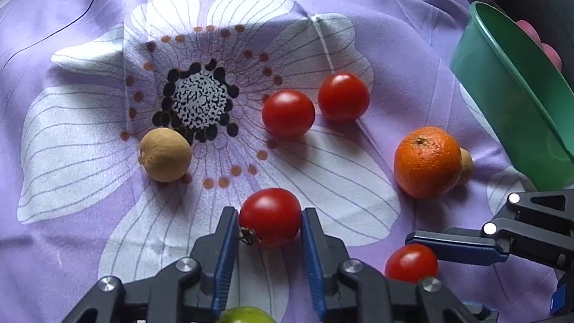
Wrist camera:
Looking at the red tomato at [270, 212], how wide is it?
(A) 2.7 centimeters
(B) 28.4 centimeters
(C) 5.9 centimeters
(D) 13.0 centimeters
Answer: A
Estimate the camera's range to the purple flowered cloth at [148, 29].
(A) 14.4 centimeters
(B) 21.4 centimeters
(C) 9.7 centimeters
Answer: A
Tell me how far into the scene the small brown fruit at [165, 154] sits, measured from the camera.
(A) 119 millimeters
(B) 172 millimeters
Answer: A
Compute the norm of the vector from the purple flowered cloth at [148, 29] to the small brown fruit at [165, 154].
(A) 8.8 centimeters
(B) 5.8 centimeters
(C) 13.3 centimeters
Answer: A
